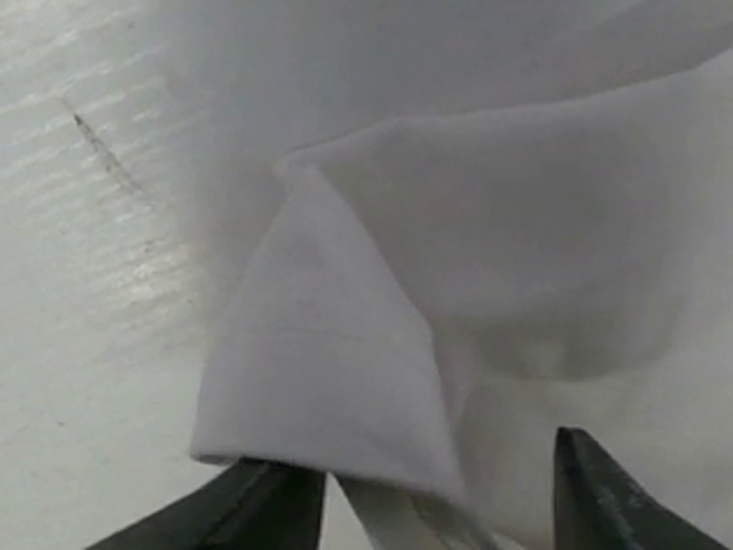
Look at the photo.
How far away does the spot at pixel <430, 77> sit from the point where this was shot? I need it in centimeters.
14.4 cm

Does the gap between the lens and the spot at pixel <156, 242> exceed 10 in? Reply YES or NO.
NO

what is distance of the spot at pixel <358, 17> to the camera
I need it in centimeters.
14.0 cm

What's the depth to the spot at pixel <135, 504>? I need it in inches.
7.1 in

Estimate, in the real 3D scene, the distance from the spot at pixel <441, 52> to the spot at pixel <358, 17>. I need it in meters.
0.014 m

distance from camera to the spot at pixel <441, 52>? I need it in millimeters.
142 mm

